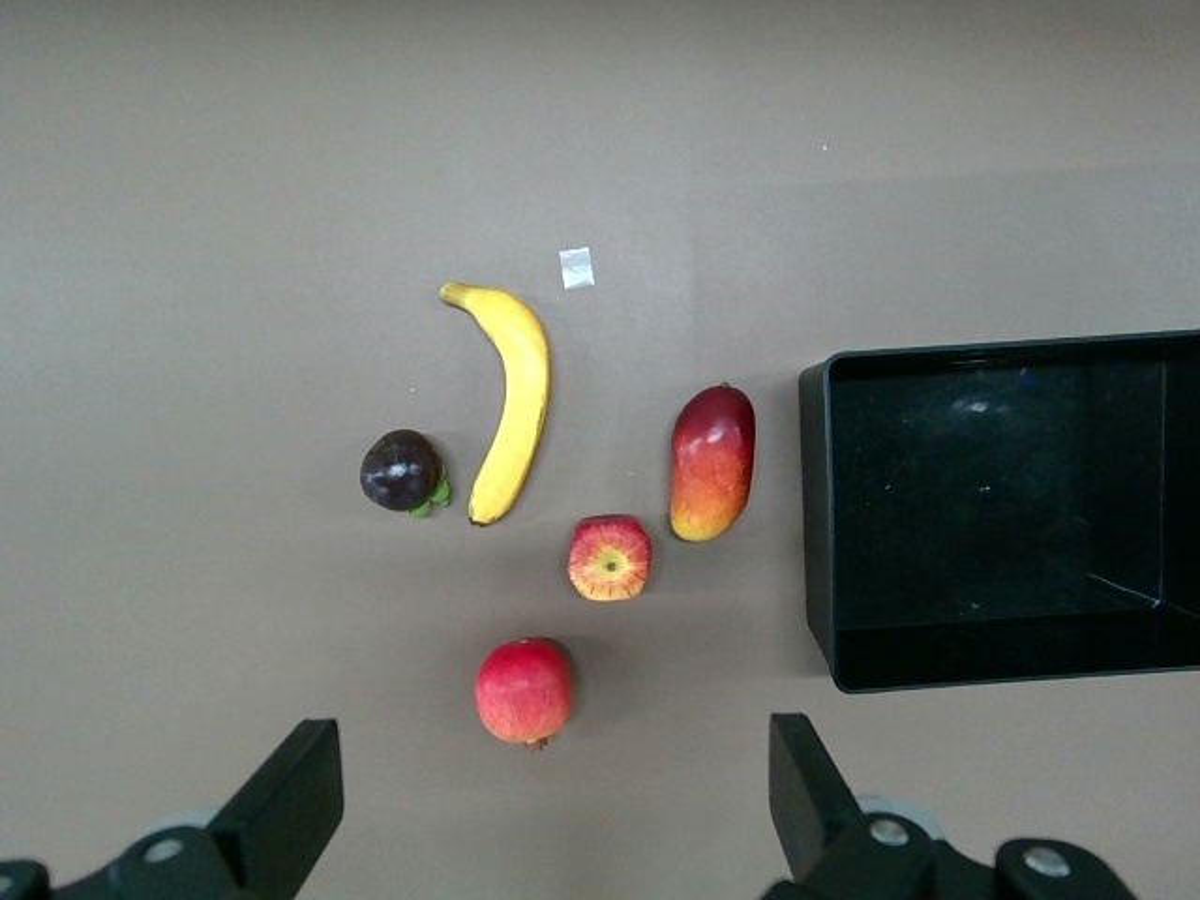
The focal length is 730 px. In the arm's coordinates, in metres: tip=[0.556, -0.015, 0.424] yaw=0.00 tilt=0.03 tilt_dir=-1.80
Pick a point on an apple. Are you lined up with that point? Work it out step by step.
Apple: pixel (610, 557)
Spot straight below the gripper: (597, 472)
Offset right in the image ~ 0.010 m
Offset up in the image ~ -0.056 m
Image right, in the arm's axes = (cos(yaw), sin(yaw)) = (cos(0.00), sin(0.00)) = (1.000, 0.000)
Image up, in the arm's axes = (-sin(yaw), cos(yaw)) = (0.000, 1.000)
Move = offset right * image right + offset up * image up = 0.010 * (1.000, 0.000) + (-0.056) * (0.000, 1.000) = (0.010, -0.056) m
Goal = tip + move = (0.556, -0.015) + (0.010, -0.056) = (0.566, -0.071) m
Length of the move = sqrt(0.010**2 + (-0.056)**2) = 0.057 m
Lined up (within 0.02 m)? 0.057 >= 0.02, so no
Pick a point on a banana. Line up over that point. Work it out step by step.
Banana: pixel (507, 319)
Spot straight below the gripper: (597, 472)
Offset right in the image ~ -0.066 m
Offset up in the image ~ 0.123 m
Image right, in the arm's axes = (cos(yaw), sin(yaw)) = (cos(0.00), sin(0.00)) = (1.000, 0.000)
Image up, in the arm's axes = (-sin(yaw), cos(yaw)) = (0.000, 1.000)
Move = offset right * image right + offset up * image up = -0.066 * (1.000, 0.000) + 0.123 * (0.000, 1.000) = (-0.066, 0.123) m
Goal = tip + move = (0.556, -0.015) + (-0.066, 0.123) = (0.490, 0.108) m
Length of the move = sqrt((-0.066)**2 + 0.123**2) = 0.140 m
Lined up before moving (within 0.02 m)? 0.140 >= 0.02, so no
